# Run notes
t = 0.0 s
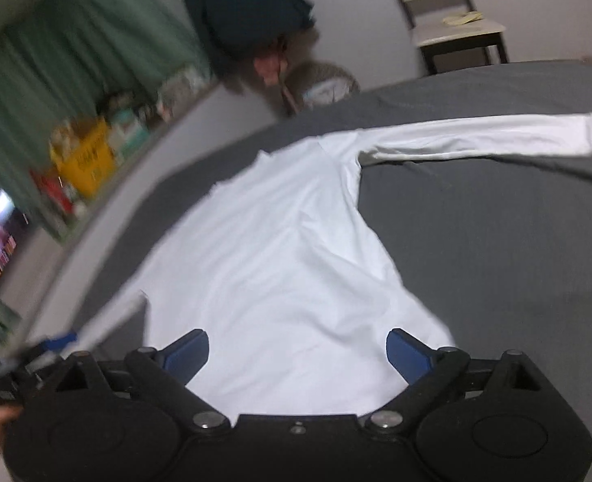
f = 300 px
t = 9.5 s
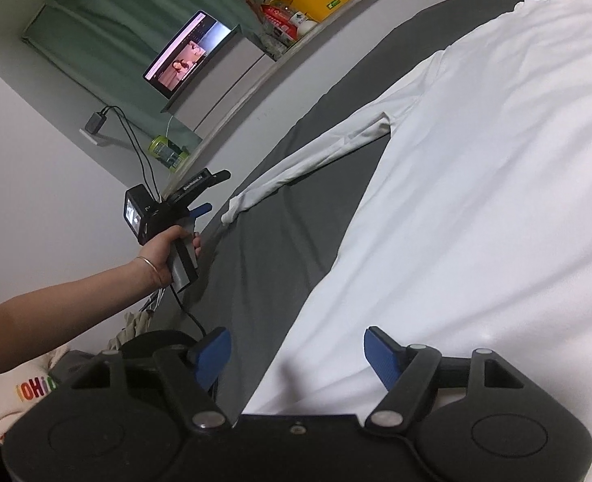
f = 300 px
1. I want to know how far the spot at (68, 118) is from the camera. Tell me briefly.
The spot at (68, 118) sits 26.4 inches from the camera.
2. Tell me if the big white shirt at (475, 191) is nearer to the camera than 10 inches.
Yes
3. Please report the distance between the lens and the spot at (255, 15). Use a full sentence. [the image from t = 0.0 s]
Relative to the camera, the spot at (255, 15) sits at a depth of 44.9 inches.
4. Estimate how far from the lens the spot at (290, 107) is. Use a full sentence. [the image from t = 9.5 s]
The estimated depth of the spot at (290, 107) from the camera is 29.3 inches.
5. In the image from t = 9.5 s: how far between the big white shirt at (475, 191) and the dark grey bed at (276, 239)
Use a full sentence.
A straight line from the big white shirt at (475, 191) to the dark grey bed at (276, 239) would be 9.9 inches long.
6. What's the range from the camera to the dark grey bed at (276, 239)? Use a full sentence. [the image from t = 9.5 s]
The z-distance from the camera to the dark grey bed at (276, 239) is 14.7 inches.
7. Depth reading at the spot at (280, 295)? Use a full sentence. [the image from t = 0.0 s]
From where the picture was taken, the spot at (280, 295) is about 14.1 inches away.
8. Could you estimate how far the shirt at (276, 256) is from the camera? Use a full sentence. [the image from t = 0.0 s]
Judging by eye, the shirt at (276, 256) is 15.9 inches from the camera.
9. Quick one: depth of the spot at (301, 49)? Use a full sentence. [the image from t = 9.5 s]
The spot at (301, 49) has a depth from the camera of 26.7 inches.
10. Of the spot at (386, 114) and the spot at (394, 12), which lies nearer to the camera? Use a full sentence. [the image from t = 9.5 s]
For the spot at (386, 114) versus the spot at (394, 12), closer to the camera is the spot at (386, 114).
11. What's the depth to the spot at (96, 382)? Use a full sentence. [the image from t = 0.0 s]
Along the camera's viewing axis, the spot at (96, 382) is 2.4 inches out.
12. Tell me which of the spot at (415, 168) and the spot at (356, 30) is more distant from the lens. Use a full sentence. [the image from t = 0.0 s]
Measured from the camera, the farther of the spot at (415, 168) and the spot at (356, 30) is the spot at (356, 30).
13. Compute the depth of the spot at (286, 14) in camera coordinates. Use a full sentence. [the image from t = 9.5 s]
From where the picture was taken, the spot at (286, 14) is about 38.6 inches away.
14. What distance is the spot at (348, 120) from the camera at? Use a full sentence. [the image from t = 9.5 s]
From the lens, the spot at (348, 120) is about 15.4 inches away.
